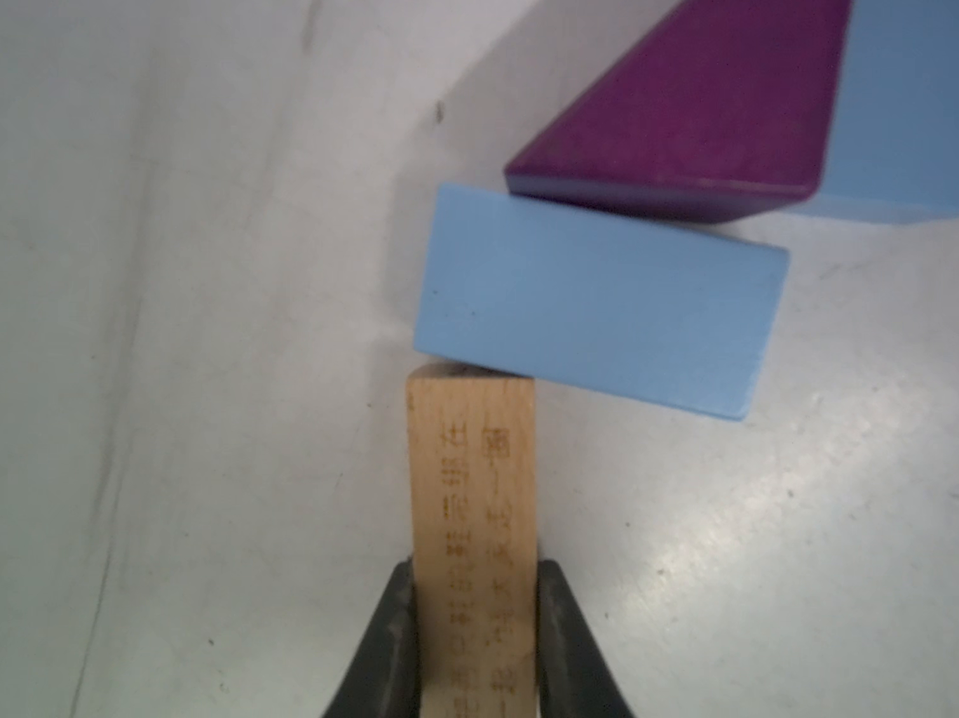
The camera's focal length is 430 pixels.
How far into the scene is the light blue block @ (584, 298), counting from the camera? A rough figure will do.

7 centimetres

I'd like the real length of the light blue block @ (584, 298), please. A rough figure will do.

6 centimetres

